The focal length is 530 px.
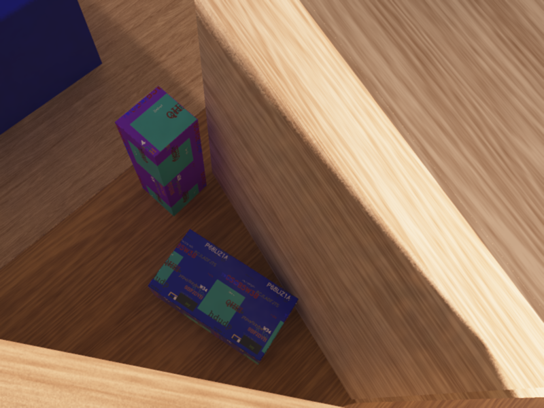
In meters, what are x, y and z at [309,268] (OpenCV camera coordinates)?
(0.041, 0.071, 0.583)

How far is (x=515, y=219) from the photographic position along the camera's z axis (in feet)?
0.860

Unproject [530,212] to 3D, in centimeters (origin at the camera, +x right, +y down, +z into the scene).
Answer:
(12.9, 0.4, 26.4)

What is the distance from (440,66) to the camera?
0.292m

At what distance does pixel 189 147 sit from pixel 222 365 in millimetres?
301

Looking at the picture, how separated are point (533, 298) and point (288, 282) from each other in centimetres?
48.4

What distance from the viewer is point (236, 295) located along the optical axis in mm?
700

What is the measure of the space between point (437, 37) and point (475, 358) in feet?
0.631

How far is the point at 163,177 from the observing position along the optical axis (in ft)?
2.198

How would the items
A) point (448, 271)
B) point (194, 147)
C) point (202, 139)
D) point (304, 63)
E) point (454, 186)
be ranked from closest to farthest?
point (454, 186) < point (448, 271) < point (304, 63) < point (194, 147) < point (202, 139)

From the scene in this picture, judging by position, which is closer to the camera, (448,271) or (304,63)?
(448,271)

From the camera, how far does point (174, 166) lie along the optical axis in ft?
2.210

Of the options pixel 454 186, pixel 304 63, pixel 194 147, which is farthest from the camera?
pixel 194 147

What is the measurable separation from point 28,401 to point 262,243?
0.493 metres

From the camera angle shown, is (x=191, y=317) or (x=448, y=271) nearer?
(x=448, y=271)

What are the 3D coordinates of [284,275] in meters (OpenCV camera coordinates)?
(0.017, 0.098, 0.720)

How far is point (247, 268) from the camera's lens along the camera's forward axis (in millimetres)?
714

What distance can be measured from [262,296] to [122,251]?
0.744ft

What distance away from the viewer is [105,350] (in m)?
0.725

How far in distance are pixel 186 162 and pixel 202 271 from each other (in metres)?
0.147

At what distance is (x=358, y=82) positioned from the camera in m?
0.288

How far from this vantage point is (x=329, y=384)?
728 mm
